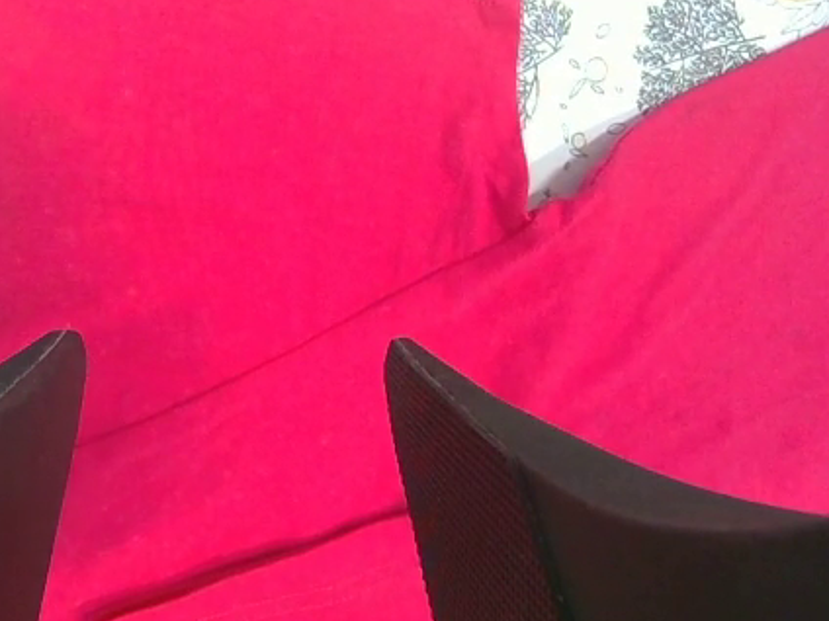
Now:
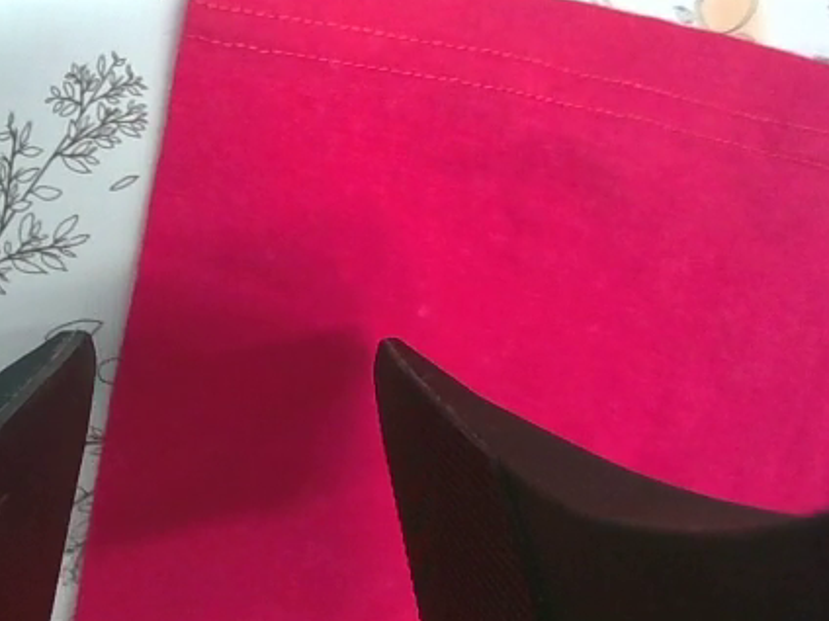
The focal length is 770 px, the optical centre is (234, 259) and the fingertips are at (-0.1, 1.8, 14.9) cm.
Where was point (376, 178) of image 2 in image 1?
[80, 0]
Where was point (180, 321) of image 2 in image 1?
out of view
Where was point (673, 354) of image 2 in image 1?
[310, 113]
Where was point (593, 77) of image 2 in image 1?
out of view
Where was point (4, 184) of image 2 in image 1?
out of view
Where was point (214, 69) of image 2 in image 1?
out of view
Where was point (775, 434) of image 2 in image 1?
[392, 166]
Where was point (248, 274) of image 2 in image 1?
out of view
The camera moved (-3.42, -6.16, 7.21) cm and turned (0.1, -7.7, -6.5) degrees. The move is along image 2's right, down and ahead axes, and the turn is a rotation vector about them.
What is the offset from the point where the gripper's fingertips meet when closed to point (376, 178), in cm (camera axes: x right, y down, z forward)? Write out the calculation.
In image 1: (80, 0)
Lens distortion: small
With the camera's turn undone = (80, 0) rotated by (-0.1, 7.7, 6.5) degrees = (215, -4)
Parallax in y = -4 - 178 = -182 px
Pixels from centre = -4 - 259 = -263 px
Depth = (focal length * move down - pixels from centre * move ahead) / parallax = (770 * (-6.16) - (-263) * 7.21) / (-182) = (-4743.2 - (-1896.23)) / (-182) = -2846.97 / (-182) = 15.6 cm
Right of the camera = (x - centre x) * depth / focal length = (376 - 234) * 15.6 / 770 = 2.9 cm
Down from the camera = (y - centre y) * depth / focal length = (178 - 259) * 15.6 / 770 = -1.6 cm
Offset = (right, down, depth) - fingertips = (2.9, -1.6, 15.6) - (-0.1, 1.8, 14.9) = (3.0, -3.4, 0.7) cm
Between the fingers? no
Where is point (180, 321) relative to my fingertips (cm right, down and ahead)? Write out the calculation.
In image 1: out of view, so can't triangulate
Depth by eye: about 15.4 cm
Right of the camera = (x - centre x) * depth / focal length = (180 - 234) * 15.4 / 770 = -1.1 cm
Down from the camera = (y - centre y) * depth / focal length = (321 - 259) * 15.4 / 770 = 1.2 cm
Offset = (right, down, depth) - fingertips = (-1.1, 1.2, 15.4) - (-0.1, 1.8, 14.9) = (-1.0, -0.6, 0.5) cm
Between the fingers? maybe
